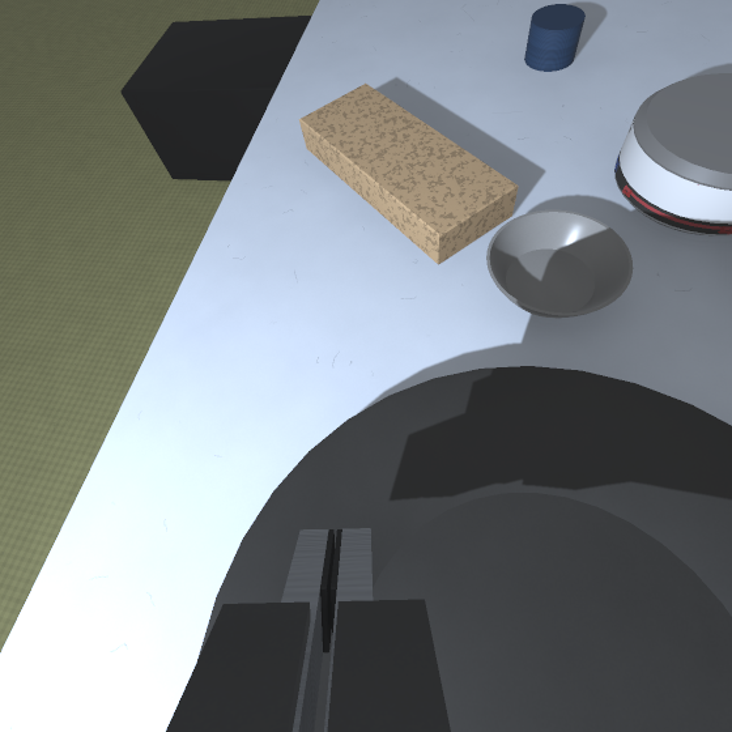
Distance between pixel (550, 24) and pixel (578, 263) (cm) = 18
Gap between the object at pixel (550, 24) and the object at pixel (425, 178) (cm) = 11
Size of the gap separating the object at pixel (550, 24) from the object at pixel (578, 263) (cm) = 15
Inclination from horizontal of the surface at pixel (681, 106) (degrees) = 0
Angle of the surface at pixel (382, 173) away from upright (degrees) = 90
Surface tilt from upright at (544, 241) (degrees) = 35
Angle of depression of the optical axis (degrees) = 60
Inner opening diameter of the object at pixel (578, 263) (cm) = 6
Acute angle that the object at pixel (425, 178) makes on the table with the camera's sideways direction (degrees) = 54
